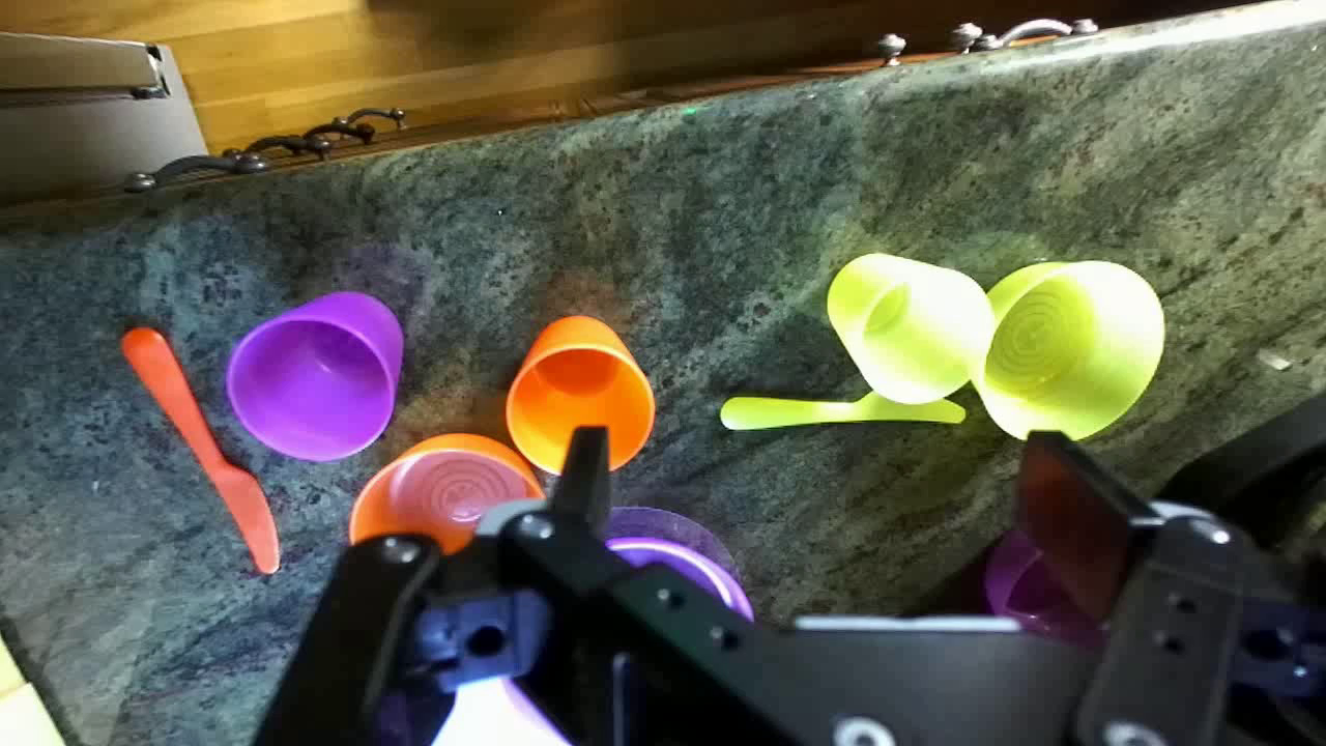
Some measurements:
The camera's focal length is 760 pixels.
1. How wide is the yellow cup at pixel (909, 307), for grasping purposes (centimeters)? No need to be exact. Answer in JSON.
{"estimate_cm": 9}
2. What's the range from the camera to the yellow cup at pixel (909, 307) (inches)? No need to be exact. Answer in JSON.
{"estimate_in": 19}
